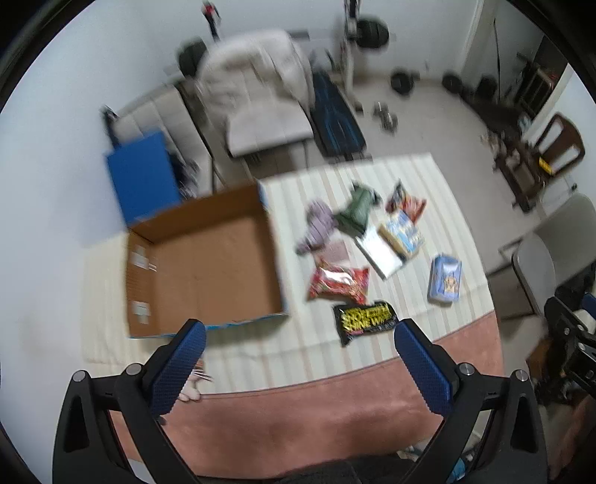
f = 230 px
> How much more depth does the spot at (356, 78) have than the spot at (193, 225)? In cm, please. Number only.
124.2
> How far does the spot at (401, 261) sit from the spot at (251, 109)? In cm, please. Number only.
107.1
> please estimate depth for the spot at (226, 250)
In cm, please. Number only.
43.0
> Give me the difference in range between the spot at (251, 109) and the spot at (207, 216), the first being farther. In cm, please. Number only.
57.8
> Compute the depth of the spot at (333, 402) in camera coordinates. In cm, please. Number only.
33.7
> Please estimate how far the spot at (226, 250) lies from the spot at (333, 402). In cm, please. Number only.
35.3
